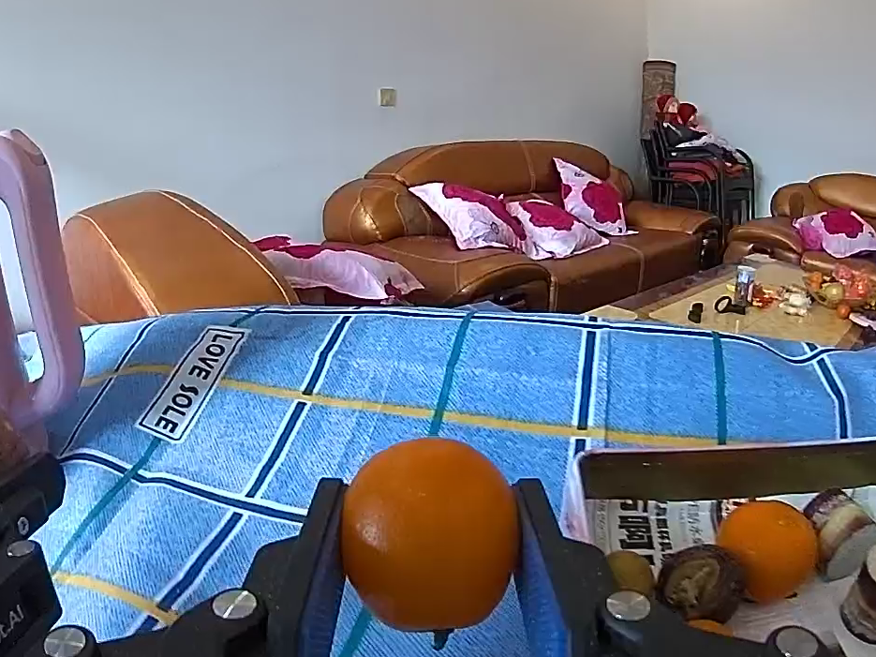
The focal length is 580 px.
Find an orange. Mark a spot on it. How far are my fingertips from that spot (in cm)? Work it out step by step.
Where the fingertips would meet: pixel (429, 504), depth: about 12.9 cm
Orange: pixel (430, 540), depth: about 9.7 cm
Forward = object depth - fingertip depth = 9.7 - 12.9 = -3.2 cm
Right of the fingertips: about 0.0 cm
Down from the fingertips: about -0.2 cm
Total distance = sqrt(forward^2 + right^2 + down^2) = sqrt((-3.2)^2 + 0.0^2 + (-0.2)^2) = 3.2 cm
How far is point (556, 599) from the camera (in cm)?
8.2
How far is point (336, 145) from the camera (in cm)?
247.4
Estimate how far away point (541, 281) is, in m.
2.11
